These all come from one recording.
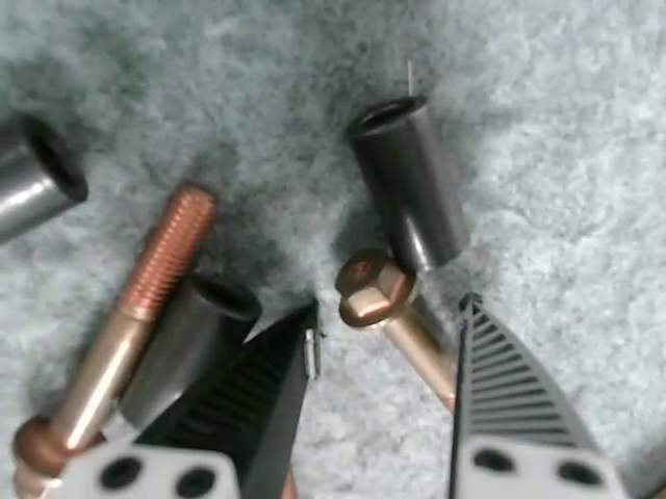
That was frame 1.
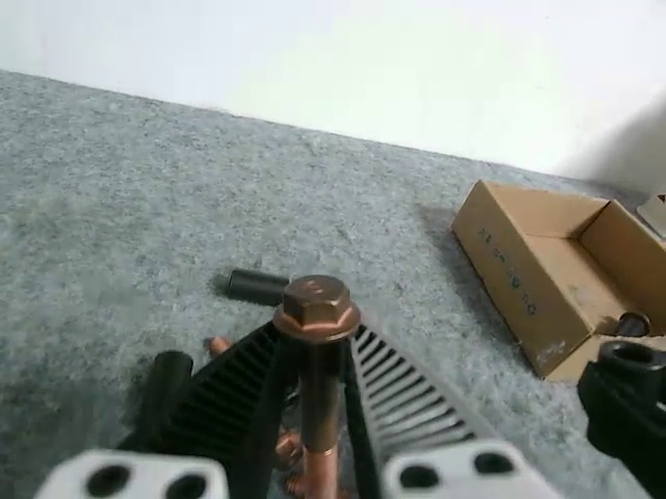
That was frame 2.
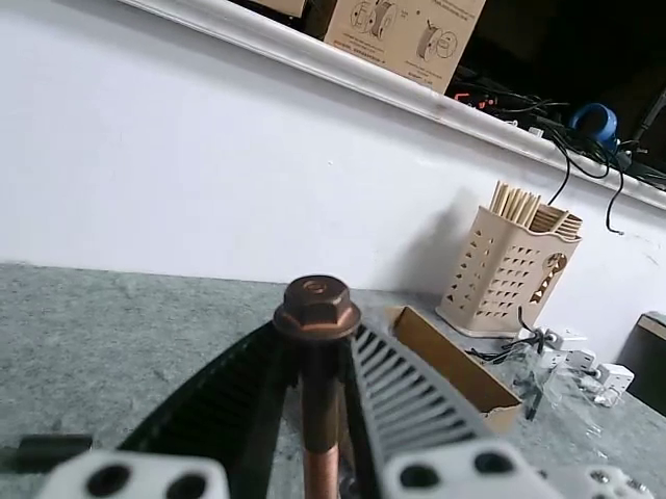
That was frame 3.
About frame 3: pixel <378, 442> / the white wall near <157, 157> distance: 41.9 centimeters
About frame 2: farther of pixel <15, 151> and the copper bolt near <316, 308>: pixel <15, 151>
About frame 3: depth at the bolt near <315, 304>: 11.5 centimeters
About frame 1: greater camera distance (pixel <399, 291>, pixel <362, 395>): pixel <362, 395>
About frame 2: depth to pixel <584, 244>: 44.4 centimeters
